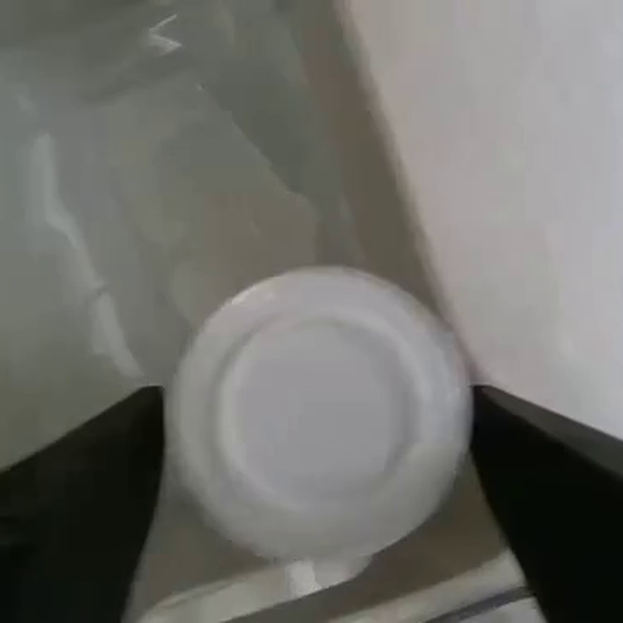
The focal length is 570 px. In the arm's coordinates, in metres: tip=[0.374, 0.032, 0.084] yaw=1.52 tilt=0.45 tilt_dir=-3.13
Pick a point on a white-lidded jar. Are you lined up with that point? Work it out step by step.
White-lidded jar: at (315, 411)
Spot straight below the gripper: (319, 410)
Gap right in the picture ~ -0.001 m
Gap up in the picture ~ 0.001 m
Picture right, in the arm's axes = (cos(yaw), sin(yaw)) = (cos(1.52), sin(1.52)) = (0.051, 0.999)
Picture up, in the arm's axes = (-sin(yaw), cos(yaw)) = (-0.999, 0.051)
Move = gap right * picture right + gap up * picture up = -0.001 * (0.051, 0.999) + 0.001 * (-0.999, 0.051) = (-0.001, -0.001) m
Goal = tip + move = (0.374, 0.032) + (-0.001, -0.001) = (0.373, 0.031) m
Distance to move = sqrt((-0.001)**2 + (-0.001)**2) = 0.001 m
Lined up (within 0.02 m)? 0.001 < 0.02, so yes
